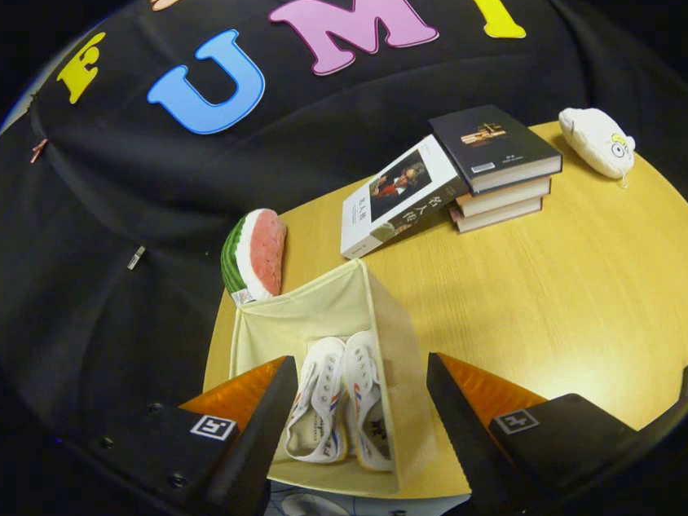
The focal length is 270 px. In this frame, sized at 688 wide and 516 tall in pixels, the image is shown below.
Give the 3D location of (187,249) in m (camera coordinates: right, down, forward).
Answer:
(-0.635, -0.037, 0.956)

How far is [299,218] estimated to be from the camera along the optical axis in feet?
2.423

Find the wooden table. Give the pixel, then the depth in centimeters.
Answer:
(567, 294), 27.5 centimeters

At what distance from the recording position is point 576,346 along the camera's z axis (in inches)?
8.95

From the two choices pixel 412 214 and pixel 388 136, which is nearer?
pixel 412 214

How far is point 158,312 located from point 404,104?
1192 millimetres

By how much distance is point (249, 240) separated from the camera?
56.3 cm

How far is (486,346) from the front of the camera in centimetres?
30.4

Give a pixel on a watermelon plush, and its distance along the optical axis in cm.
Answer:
(254, 253), 55.4 cm

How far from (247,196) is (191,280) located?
570 mm

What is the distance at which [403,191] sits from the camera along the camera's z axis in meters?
0.443

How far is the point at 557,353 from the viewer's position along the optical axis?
0.240 metres

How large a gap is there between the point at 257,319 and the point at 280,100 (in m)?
0.603

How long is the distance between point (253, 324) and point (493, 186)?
0.426m

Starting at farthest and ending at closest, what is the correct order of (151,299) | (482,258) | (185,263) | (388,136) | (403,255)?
(185,263), (151,299), (388,136), (403,255), (482,258)

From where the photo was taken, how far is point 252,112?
58.6 cm

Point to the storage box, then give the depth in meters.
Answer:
[330,310], 0.338 meters

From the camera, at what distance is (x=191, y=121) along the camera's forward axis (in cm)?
57.5

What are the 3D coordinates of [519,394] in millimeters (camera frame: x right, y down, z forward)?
(78, 71, 86)
